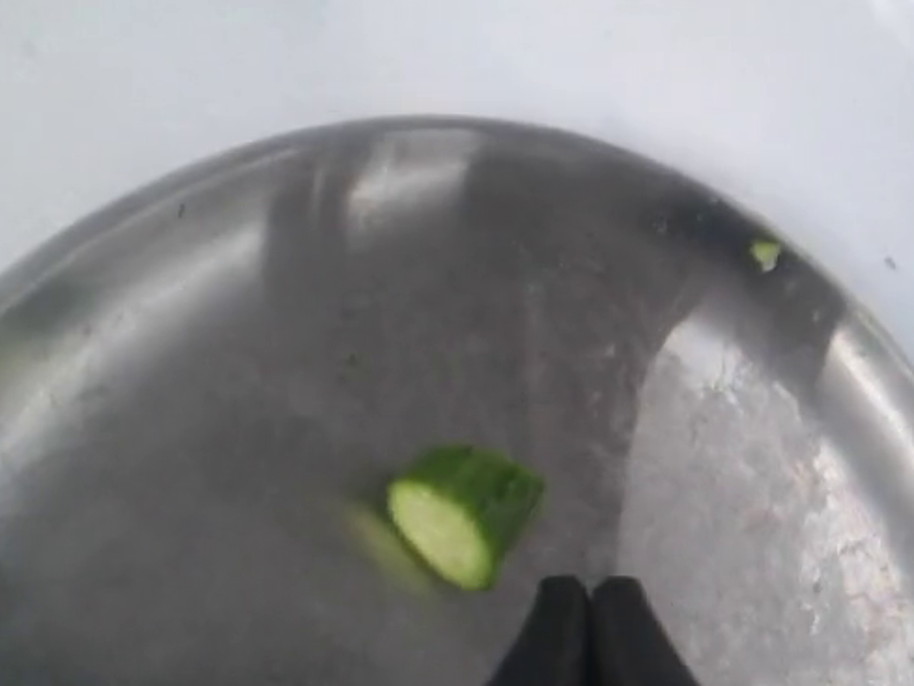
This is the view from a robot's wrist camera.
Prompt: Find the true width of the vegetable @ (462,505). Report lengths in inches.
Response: 0.9 in

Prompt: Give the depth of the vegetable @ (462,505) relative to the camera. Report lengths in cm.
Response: 15.0 cm

